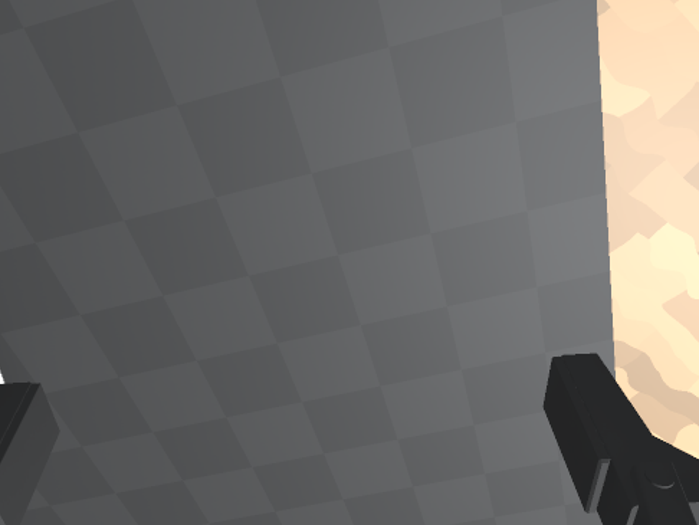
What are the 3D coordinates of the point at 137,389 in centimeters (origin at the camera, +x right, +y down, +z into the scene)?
(-6.4, 3.8, 19.1)

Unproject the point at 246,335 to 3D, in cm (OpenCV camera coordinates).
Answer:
(-2.9, 2.1, 18.1)

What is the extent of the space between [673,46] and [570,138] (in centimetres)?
2.8

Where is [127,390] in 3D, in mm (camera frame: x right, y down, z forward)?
(-67, 39, 191)

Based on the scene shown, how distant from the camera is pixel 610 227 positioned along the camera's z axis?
0.164m

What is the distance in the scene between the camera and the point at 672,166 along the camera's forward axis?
15.5 centimetres

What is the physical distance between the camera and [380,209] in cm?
15.9

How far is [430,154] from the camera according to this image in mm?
151

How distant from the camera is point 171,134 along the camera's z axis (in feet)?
0.477

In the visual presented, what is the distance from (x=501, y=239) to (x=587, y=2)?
60 millimetres

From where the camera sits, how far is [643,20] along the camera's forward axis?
5.31 inches

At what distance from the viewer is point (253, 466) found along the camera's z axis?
21.2cm

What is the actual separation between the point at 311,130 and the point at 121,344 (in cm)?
8.6

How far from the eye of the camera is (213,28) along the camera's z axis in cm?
13.2

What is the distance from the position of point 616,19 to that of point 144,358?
0.492 ft

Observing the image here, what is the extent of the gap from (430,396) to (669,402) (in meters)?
0.074

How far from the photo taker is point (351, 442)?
0.207 metres
